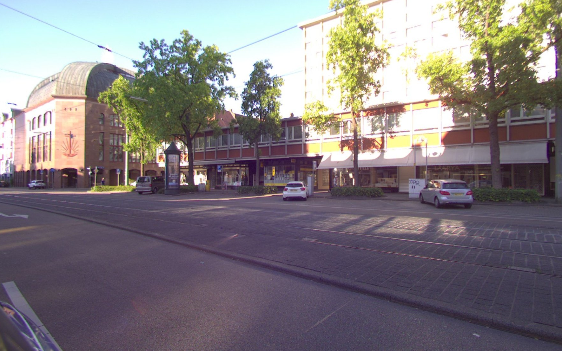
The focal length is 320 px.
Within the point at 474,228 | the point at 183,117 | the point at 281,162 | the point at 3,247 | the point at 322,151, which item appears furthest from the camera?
the point at 281,162

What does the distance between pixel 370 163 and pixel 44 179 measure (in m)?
63.0

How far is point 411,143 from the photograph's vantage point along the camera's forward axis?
27025mm

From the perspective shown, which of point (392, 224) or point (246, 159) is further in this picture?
point (246, 159)

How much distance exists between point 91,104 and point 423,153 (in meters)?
57.8

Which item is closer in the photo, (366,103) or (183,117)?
(366,103)

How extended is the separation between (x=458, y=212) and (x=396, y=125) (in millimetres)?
13928

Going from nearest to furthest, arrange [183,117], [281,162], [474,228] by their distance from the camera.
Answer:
1. [474,228]
2. [183,117]
3. [281,162]

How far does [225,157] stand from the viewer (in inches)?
1605

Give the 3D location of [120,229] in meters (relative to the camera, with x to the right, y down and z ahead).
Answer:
(-4.51, 1.46, 8.92)

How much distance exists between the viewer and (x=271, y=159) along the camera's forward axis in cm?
3659

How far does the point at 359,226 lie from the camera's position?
9.18 meters

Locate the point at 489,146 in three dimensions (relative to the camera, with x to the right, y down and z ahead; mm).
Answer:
(15634, -2149, 23760)

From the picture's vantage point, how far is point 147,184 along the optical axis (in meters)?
33.8

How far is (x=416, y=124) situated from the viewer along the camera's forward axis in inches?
1065

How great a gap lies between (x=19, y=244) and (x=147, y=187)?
27.9 m

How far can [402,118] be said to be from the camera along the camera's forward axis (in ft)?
91.0

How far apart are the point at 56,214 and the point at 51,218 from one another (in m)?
1.67

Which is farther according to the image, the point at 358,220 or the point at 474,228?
the point at 358,220

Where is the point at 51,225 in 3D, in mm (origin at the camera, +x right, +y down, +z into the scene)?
(-7276, 1548, 10054)

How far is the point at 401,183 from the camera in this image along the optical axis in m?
29.6

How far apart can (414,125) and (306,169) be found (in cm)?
1451

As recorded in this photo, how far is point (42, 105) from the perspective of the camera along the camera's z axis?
200 ft
